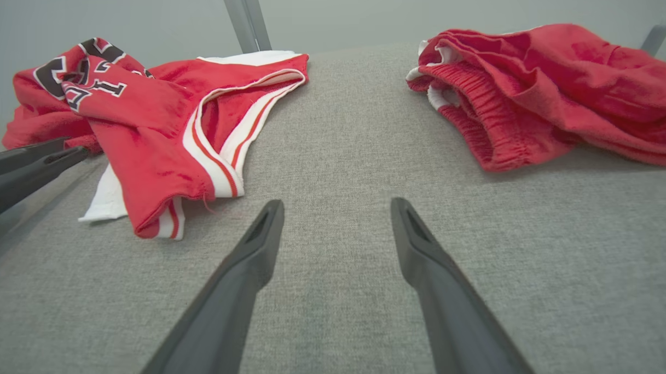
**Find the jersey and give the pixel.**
x=158, y=127

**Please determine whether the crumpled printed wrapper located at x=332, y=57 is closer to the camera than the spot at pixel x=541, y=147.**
not in frame

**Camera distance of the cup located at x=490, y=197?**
not in frame

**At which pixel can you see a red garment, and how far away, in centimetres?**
x=541, y=88, 12.0 cm

